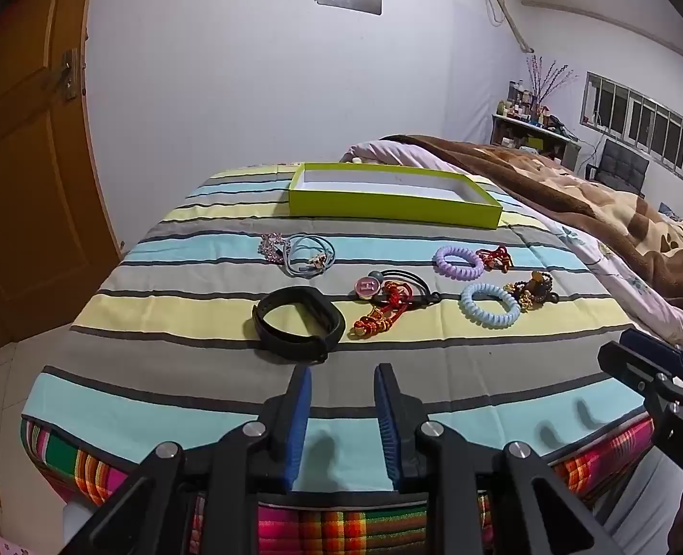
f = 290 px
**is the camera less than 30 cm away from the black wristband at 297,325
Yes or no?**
Yes.

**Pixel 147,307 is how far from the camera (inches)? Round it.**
It's roughly 8 in from the lens.

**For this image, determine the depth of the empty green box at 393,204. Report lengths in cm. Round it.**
I'd say 34 cm.

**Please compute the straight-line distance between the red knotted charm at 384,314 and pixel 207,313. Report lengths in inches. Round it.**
Around 5 in.

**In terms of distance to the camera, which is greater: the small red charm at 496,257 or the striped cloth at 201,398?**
the small red charm

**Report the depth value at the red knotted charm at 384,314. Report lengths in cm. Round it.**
22 cm.

